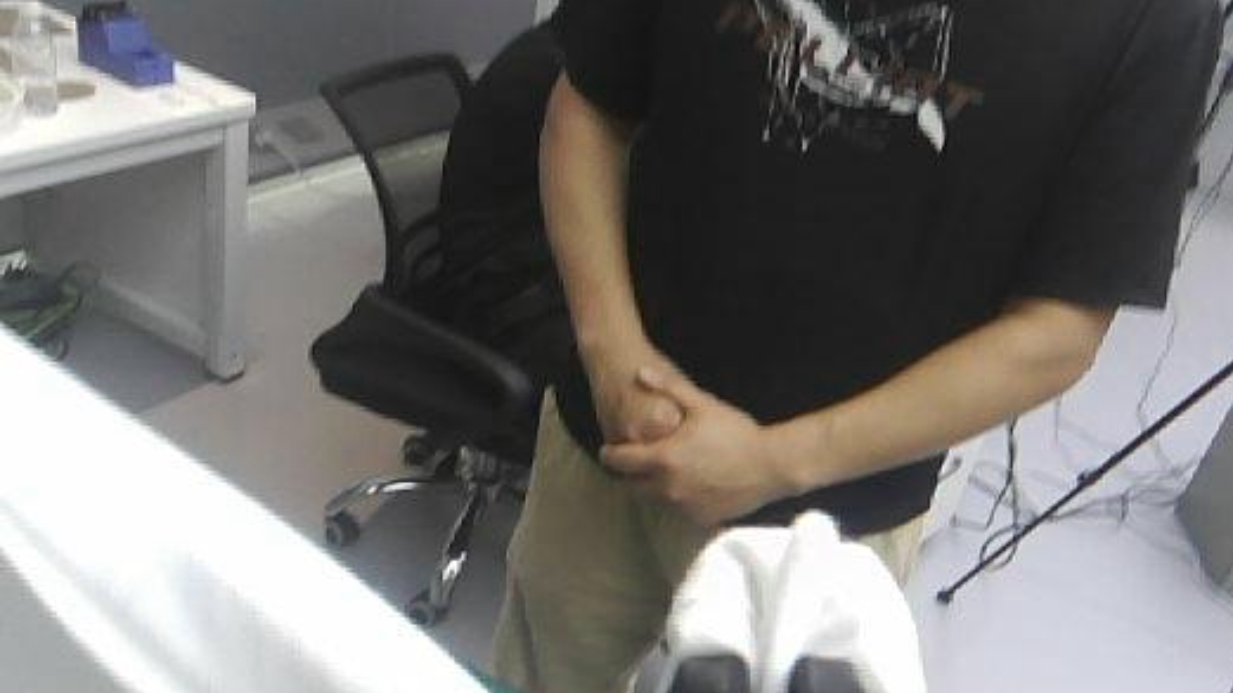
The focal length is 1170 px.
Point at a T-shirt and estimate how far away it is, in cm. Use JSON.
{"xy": [912, 121], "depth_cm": 78.0}
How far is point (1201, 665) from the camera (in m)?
2.29
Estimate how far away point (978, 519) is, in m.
2.54
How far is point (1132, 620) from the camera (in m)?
2.37
